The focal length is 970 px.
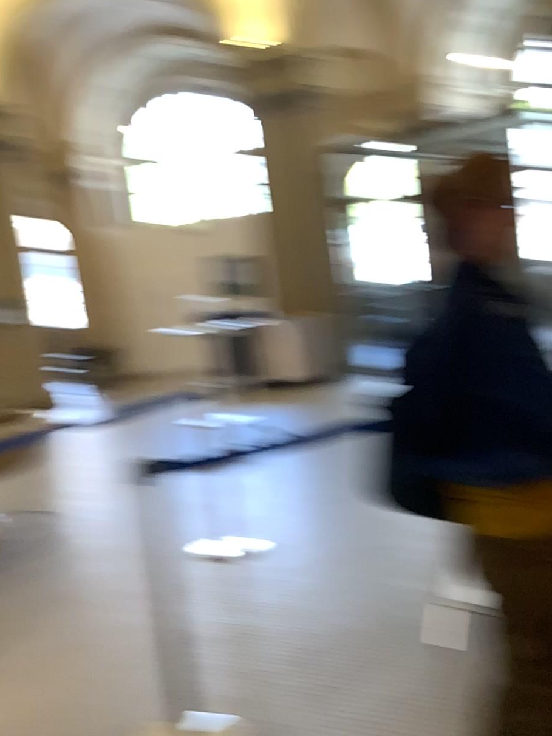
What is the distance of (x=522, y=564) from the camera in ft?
6.24

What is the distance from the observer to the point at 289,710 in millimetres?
3293

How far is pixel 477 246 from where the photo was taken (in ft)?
6.39

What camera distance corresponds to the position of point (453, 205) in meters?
1.91

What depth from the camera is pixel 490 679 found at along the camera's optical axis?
2.13 m

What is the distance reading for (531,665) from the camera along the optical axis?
6.29 ft

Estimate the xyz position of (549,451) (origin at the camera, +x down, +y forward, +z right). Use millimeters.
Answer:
(161, 1897, 528)

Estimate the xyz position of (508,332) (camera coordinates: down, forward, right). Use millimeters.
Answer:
(-66, 1853, 437)

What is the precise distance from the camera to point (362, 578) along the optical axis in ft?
15.4

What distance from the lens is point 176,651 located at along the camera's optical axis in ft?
13.1

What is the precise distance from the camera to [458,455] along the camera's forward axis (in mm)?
1947
